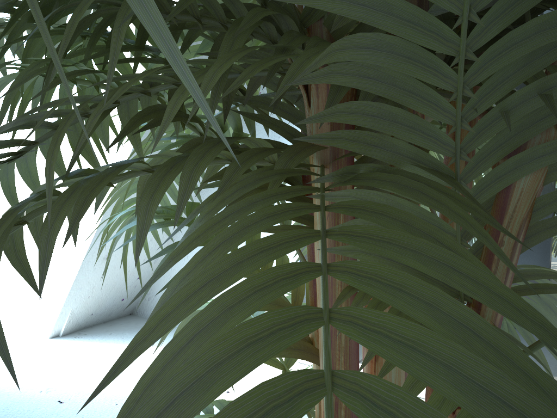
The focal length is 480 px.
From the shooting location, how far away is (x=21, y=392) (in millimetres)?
1610

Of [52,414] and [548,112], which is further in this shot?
[52,414]

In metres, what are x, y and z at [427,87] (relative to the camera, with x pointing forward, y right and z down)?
(0.23, 0.07, -0.06)

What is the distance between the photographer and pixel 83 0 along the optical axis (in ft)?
0.81

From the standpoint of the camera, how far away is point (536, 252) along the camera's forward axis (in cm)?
136

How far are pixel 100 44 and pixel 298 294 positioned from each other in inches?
11.5

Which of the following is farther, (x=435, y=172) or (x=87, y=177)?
(x=87, y=177)

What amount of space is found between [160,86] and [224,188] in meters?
0.08

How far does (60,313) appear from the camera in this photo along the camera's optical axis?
2040 mm

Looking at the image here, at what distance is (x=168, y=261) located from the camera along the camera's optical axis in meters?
0.22

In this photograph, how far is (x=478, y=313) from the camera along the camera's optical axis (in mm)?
280

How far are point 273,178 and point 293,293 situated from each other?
19cm

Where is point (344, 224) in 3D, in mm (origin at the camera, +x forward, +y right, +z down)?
(259, 36, 8)

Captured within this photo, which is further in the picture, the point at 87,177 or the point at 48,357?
the point at 48,357

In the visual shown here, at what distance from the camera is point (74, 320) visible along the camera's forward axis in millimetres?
2144

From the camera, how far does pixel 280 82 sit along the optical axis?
33cm

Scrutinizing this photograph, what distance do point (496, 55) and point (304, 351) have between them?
25 cm

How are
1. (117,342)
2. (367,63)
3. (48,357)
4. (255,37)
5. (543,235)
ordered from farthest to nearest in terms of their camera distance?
1. (117,342)
2. (48,357)
3. (255,37)
4. (543,235)
5. (367,63)

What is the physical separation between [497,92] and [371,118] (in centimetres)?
6

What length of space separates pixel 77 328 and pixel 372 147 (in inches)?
88.8

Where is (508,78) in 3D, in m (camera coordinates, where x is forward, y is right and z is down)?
(0.22, 0.11, -0.06)

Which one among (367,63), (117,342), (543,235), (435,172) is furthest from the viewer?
(117,342)

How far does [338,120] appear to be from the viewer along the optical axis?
224mm
